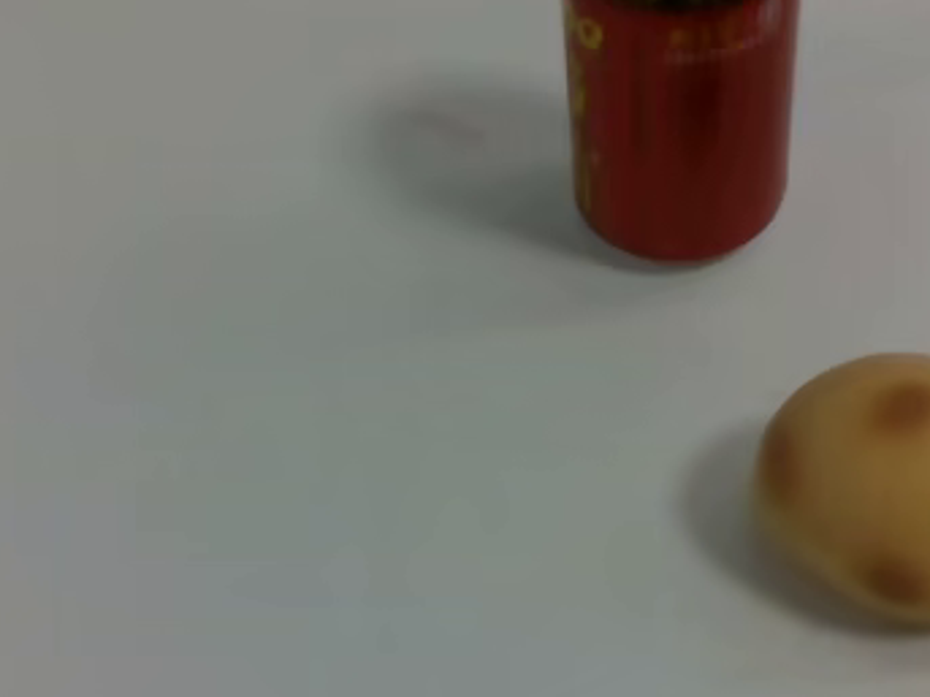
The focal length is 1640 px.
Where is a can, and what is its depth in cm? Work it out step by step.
Location: (681, 47)
Edge pixels: (565, 40), (795, 40)
Span in pixels = 795 - 565 = 230 px
Real span: about 6.2 cm
Distance = focal length * real span / span in pixels = 1640 * 6.2 / 230 = 44.2 cm
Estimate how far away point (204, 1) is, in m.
0.58
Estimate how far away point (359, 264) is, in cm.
49.7
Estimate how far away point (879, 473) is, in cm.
37.6
